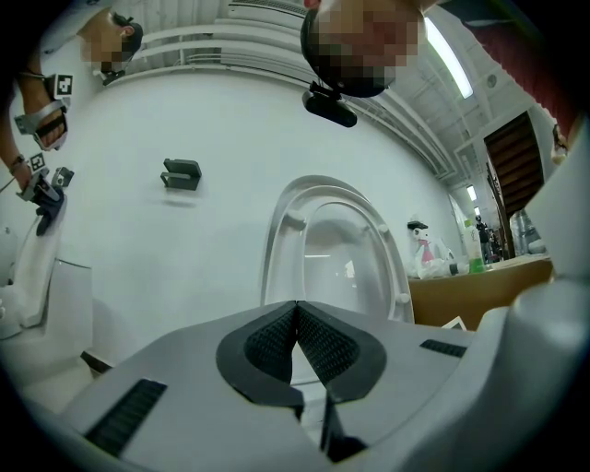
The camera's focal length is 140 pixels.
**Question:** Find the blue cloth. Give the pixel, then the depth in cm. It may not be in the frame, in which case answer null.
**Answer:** null

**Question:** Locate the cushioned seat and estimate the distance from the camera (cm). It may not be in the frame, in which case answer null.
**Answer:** null

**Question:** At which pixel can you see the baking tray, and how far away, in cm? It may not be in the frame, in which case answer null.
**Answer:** null

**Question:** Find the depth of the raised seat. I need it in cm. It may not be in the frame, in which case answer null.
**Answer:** 28.0 cm

